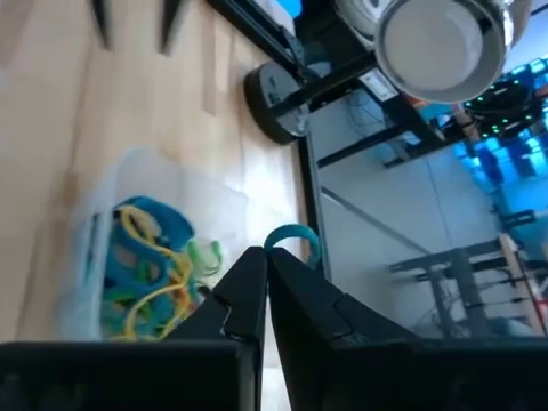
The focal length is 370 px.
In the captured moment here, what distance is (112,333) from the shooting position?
24.7 centimetres

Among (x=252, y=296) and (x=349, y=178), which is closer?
(x=252, y=296)

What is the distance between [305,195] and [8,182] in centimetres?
40.9

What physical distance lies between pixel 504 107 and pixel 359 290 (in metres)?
2.38

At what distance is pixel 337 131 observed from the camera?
2933mm

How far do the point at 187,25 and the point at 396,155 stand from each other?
372.2 centimetres

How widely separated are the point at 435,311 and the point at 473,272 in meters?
0.54

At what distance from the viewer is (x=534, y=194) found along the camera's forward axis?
4.34 meters

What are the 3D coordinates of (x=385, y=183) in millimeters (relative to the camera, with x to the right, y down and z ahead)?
(1031, -210, 3590)

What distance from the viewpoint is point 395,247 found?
3277 millimetres

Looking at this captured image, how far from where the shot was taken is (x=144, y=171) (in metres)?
0.35

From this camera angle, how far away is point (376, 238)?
3010 mm

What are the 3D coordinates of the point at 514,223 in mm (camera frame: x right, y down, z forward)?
(2633, 194, 4326)

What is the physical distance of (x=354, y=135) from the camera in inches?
127.07

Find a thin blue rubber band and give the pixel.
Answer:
(291, 239)

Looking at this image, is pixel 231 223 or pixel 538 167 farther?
pixel 538 167

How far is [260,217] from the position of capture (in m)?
0.47

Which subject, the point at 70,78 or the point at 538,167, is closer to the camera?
the point at 70,78
